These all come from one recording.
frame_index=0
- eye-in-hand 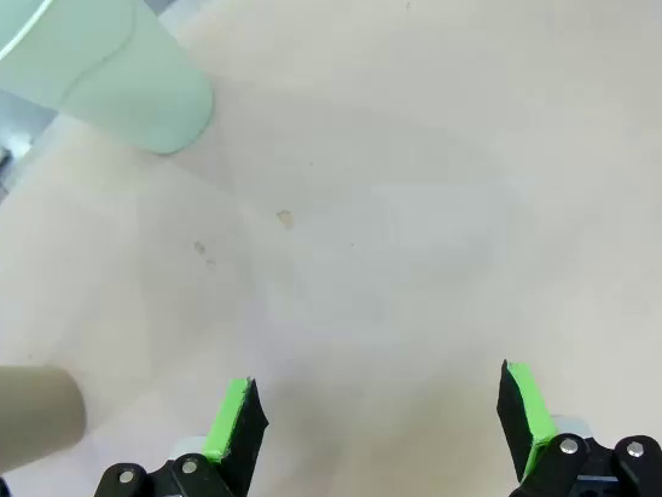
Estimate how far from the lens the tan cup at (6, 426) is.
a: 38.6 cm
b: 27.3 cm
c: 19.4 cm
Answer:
c
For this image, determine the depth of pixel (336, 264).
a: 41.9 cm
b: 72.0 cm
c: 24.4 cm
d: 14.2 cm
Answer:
c
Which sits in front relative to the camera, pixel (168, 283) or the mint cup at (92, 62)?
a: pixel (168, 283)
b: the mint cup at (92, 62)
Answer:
b
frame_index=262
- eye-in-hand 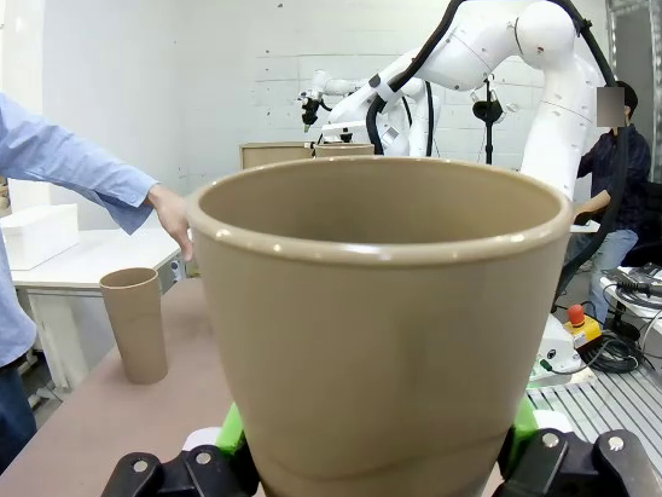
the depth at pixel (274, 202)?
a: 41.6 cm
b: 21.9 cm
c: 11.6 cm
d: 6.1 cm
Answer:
c
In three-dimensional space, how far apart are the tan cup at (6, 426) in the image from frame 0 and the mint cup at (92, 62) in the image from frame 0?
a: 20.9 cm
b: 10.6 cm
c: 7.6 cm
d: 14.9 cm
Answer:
a
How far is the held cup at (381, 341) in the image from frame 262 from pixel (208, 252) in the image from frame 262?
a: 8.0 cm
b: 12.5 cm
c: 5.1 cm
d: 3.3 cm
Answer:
d
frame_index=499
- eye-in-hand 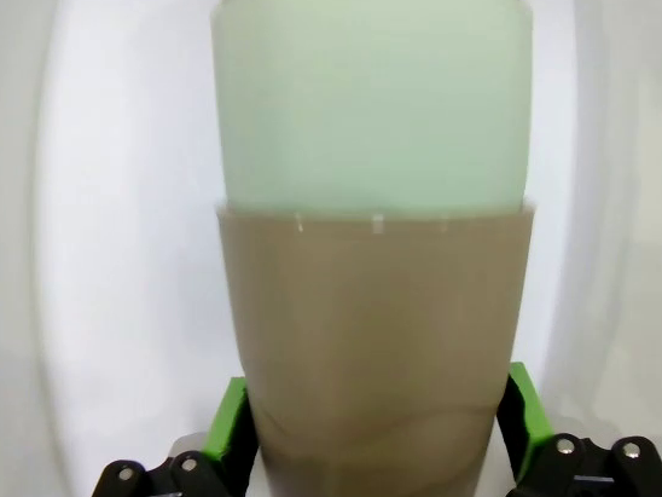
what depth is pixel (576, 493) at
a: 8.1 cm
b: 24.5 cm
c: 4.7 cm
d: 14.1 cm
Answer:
a
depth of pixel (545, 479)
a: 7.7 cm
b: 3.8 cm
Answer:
a
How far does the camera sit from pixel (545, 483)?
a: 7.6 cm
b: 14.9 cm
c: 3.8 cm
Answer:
a
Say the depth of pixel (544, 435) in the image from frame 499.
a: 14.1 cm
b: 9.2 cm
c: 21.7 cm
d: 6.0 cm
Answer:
b
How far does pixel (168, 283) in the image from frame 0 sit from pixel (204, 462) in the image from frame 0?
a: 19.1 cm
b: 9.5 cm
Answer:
a
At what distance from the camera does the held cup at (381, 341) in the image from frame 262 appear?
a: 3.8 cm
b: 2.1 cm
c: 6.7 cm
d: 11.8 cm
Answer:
c
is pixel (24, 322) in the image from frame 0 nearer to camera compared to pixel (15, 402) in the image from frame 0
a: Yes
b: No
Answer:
b
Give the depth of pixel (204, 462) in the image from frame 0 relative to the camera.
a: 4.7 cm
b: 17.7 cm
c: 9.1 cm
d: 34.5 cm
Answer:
c
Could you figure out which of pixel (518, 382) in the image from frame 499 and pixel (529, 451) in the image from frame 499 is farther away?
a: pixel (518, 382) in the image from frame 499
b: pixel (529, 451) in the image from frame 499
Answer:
a
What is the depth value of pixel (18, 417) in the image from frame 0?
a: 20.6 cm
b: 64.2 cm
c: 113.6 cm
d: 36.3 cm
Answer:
a
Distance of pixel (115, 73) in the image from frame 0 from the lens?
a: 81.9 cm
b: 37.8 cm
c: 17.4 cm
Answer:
c
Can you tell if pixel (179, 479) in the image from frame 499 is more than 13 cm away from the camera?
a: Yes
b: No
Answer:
b
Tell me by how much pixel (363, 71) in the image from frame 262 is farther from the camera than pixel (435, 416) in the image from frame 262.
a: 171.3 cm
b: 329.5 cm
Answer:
b
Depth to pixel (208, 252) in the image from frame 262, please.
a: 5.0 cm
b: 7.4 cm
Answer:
b
